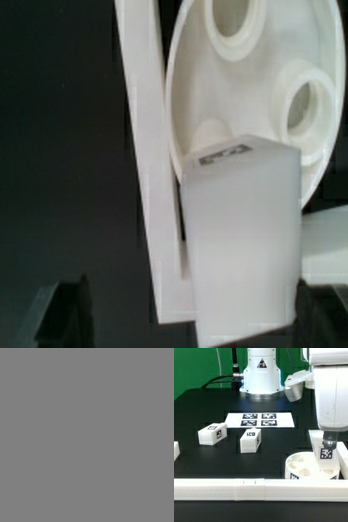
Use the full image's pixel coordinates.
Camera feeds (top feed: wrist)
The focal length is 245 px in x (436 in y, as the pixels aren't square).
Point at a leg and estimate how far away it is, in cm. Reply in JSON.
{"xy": [241, 218], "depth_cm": 7.6}
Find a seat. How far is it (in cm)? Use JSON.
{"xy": [257, 78], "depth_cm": 16.3}
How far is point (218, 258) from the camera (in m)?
0.079
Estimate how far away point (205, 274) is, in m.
0.080
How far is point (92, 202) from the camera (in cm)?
18.7
